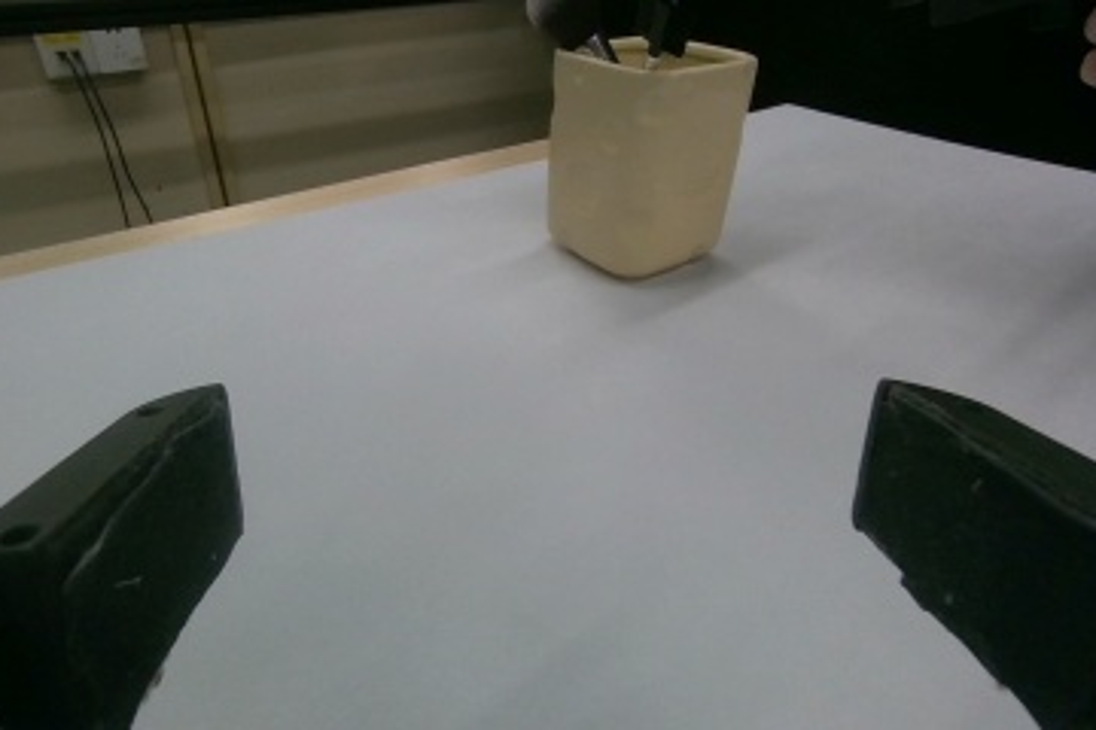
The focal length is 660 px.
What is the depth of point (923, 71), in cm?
97.0
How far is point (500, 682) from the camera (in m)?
0.18
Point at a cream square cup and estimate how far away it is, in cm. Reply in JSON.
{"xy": [643, 135], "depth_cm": 31.2}
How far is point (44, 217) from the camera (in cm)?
126.4
